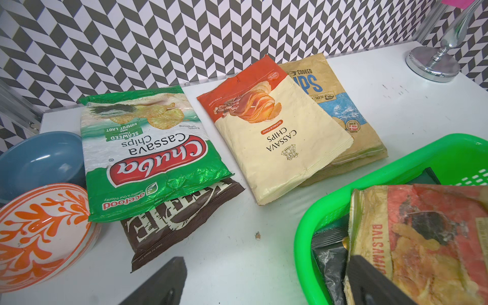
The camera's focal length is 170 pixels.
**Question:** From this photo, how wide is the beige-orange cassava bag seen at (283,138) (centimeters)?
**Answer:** About 18.8 centimeters

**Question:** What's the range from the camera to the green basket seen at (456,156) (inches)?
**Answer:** About 10.7 inches

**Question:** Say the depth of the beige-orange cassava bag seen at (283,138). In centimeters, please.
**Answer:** About 32.8 centimeters

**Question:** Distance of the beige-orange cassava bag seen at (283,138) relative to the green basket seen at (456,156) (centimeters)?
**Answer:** About 27.2 centimeters

